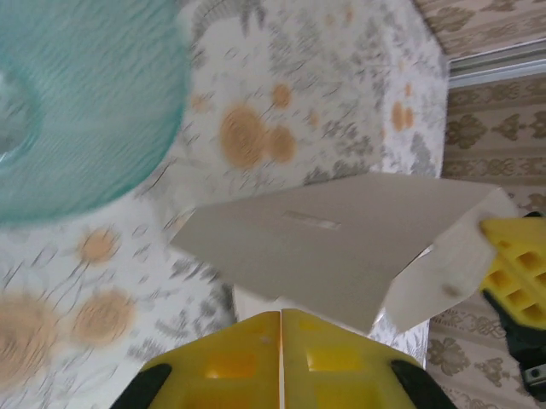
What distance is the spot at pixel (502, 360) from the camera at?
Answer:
0.552 m.
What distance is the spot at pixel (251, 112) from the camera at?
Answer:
0.244 m.
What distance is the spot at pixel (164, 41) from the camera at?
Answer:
0.190 m.
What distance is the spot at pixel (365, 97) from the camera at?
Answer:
0.373 m.
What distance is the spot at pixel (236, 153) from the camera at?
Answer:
0.235 m.
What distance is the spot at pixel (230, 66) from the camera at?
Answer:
0.227 m.
